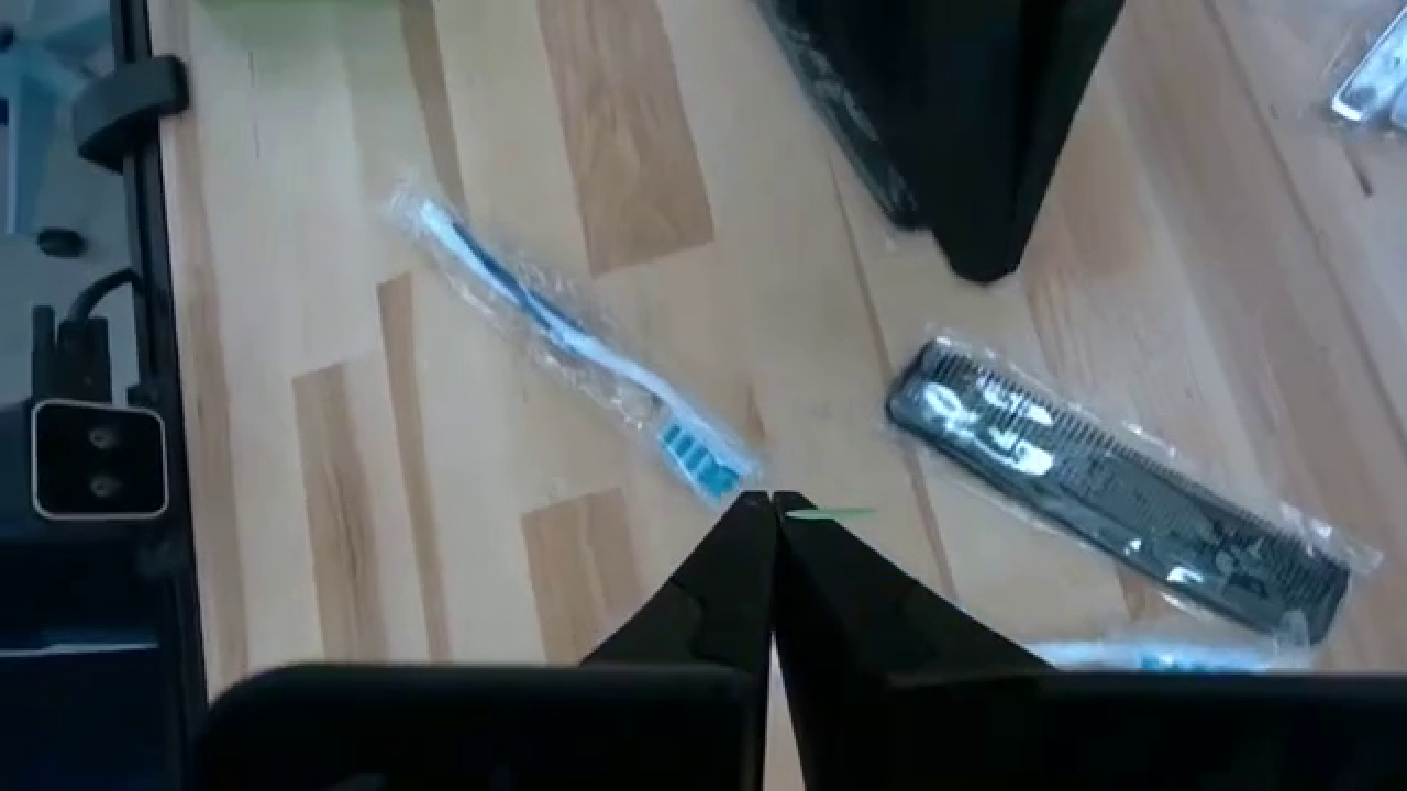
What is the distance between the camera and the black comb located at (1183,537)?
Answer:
~19.6 centimeters.
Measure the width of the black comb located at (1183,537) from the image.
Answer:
~3.0 centimeters.
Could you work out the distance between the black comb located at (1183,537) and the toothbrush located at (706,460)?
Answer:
~13.8 centimeters.
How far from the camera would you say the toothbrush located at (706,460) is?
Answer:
~23.1 centimeters.
